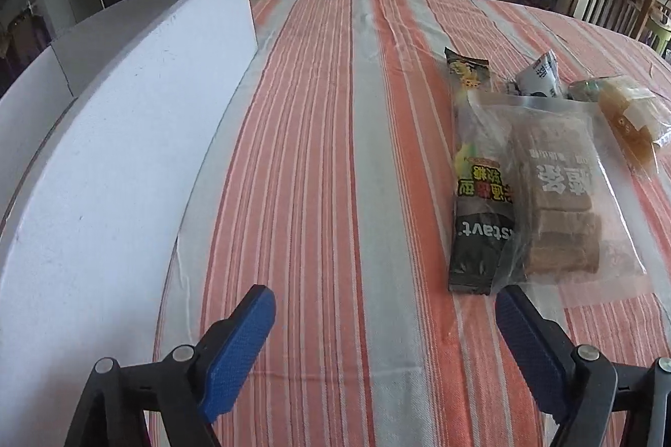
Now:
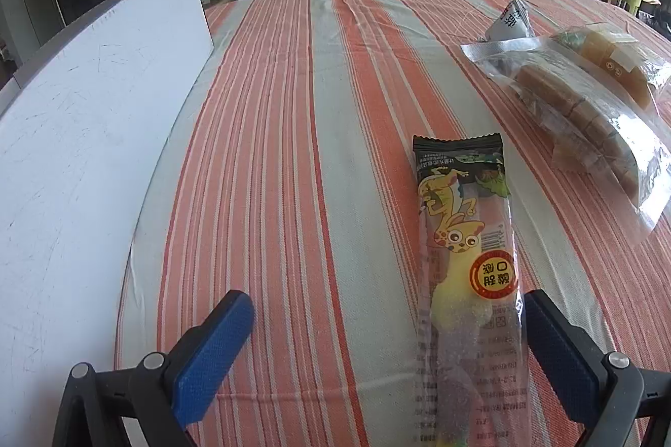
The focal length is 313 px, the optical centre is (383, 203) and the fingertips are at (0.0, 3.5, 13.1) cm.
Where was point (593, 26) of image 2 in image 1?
[612, 79]
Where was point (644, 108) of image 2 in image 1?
[645, 165]
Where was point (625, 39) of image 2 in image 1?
[640, 95]
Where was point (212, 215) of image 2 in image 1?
[258, 213]
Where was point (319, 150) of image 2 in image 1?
[354, 167]
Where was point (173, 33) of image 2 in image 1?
[224, 36]
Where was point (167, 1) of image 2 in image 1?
[220, 6]
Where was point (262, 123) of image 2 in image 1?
[305, 135]
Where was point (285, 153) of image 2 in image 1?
[325, 166]
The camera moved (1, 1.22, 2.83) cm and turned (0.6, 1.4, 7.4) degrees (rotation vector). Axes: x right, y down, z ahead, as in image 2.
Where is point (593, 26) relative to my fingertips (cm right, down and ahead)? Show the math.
Same point in image 1: (612, 79)
Lens distortion: too large to triangulate
Depth ~ 18.0 cm
Right of the camera ~ 17.0 cm
Down from the camera ~ -14.4 cm
Offset = (right, down, depth) - fingertips = (17.0, -14.4, 18.0) - (0.0, 3.5, 13.1) = (17.0, -17.9, 4.9) cm
Between the fingers? no
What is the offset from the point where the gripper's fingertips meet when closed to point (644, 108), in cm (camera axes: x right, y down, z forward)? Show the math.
Same point in image 1: (645, 165)
Lens distortion: too large to triangulate
Depth ~ 16.0 cm
Right of the camera ~ 19.0 cm
Down from the camera ~ -6.9 cm
Offset = (right, down, depth) - fingertips = (19.0, -6.9, 16.0) - (0.0, 3.5, 13.1) = (19.0, -10.4, 2.9) cm
Between the fingers? no
